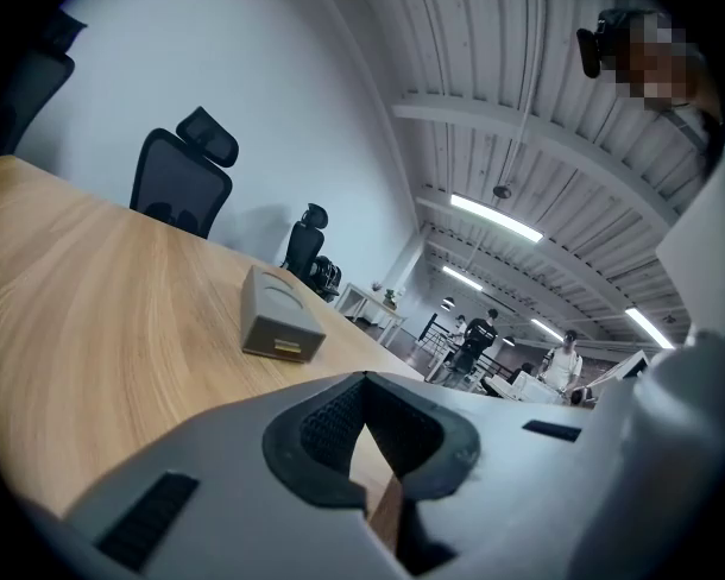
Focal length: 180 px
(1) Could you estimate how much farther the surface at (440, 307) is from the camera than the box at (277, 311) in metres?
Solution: About 4.29 m
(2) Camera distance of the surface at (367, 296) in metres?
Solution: About 2.74 m
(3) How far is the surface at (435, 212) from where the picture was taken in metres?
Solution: About 3.58 m
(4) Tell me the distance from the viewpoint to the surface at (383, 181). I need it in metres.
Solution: About 2.32 m
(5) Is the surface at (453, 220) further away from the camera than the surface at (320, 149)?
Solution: Yes
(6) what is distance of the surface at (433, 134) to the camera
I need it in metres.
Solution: About 1.84 m
